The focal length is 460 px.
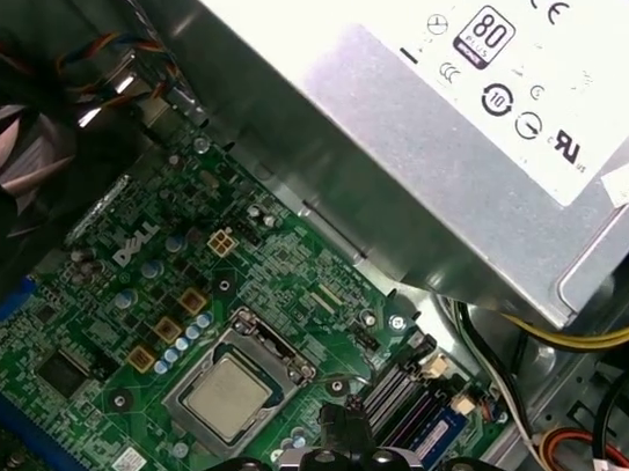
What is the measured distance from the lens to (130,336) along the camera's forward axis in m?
0.224

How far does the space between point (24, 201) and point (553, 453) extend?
0.247 meters

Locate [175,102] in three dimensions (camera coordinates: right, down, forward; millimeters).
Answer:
(-72, -69, 235)

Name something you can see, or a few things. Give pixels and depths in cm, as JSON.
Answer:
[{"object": "boxy silver power supply", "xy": [432, 124], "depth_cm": 9.1}, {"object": "cpu", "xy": [226, 395], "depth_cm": 22.0}]

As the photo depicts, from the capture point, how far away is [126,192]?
0.226 m

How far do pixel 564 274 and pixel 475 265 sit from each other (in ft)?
0.057

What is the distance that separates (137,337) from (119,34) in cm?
14.0

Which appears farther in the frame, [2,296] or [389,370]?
[389,370]

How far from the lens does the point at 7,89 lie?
9.9cm

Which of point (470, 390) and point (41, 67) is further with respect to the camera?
point (470, 390)

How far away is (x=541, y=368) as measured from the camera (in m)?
0.247

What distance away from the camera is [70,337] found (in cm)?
22.2

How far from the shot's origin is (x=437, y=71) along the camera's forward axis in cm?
9.1

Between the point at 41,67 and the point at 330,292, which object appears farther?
the point at 330,292

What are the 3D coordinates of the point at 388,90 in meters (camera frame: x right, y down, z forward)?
(0.015, -0.029, 0.091)

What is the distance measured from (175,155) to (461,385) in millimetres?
173

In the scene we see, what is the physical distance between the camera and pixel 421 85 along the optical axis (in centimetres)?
9.1

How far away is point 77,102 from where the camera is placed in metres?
0.172
